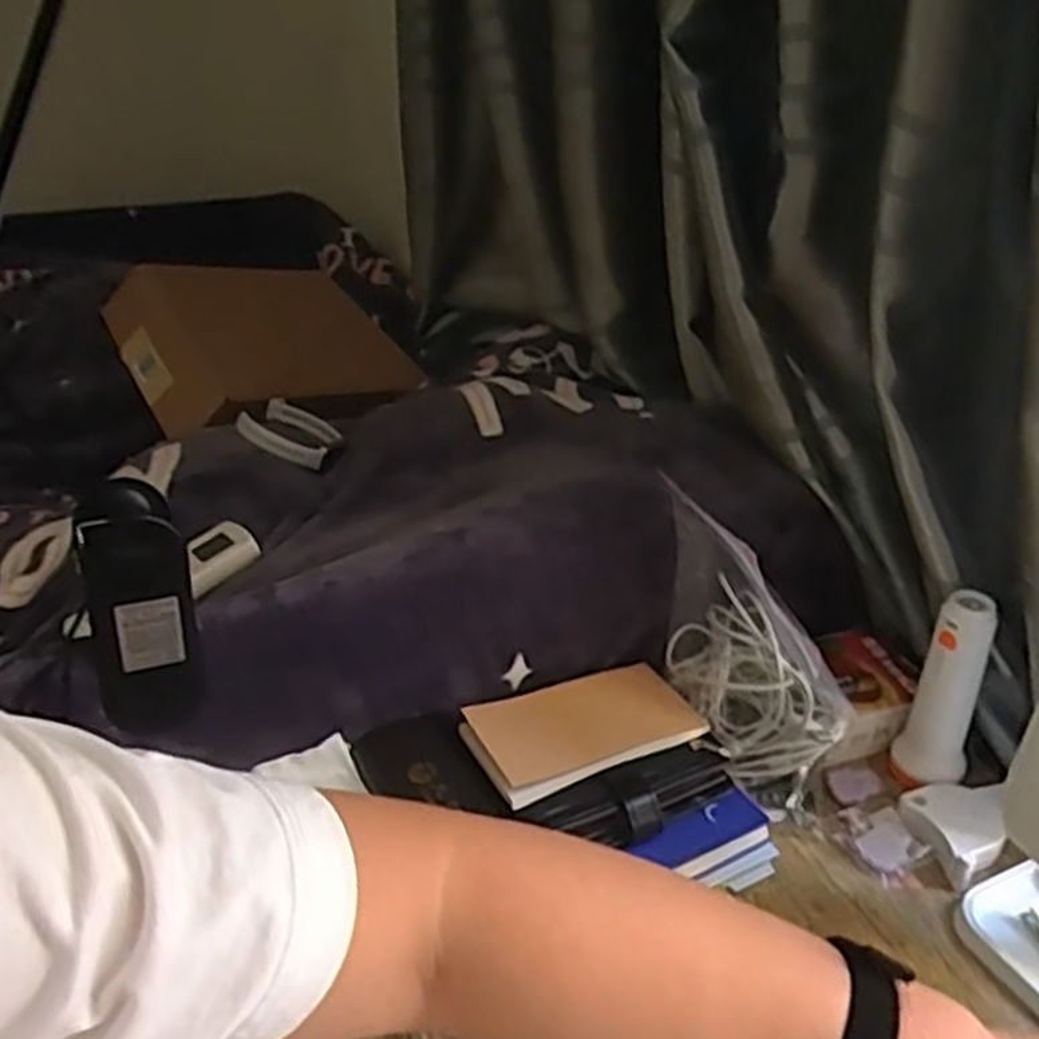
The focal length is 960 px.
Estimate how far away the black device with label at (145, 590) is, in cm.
51.8
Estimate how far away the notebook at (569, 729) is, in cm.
58.8
